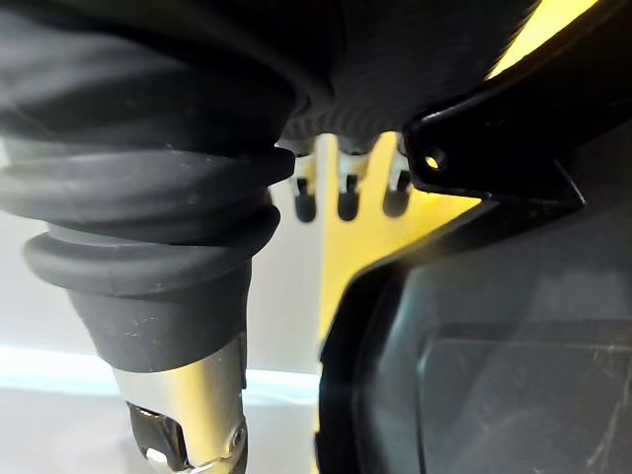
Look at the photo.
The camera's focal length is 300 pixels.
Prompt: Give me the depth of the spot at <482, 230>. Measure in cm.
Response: Close to 16.8 cm.

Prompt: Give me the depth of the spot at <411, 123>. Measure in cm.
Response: Close to 8.5 cm.

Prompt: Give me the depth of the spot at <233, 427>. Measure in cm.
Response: Close to 9.2 cm.

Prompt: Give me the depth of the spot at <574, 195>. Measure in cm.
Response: Close to 10.3 cm.

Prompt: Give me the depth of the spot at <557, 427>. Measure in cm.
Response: Close to 13.4 cm.

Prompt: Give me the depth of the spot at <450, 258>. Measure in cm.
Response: Close to 19.4 cm.

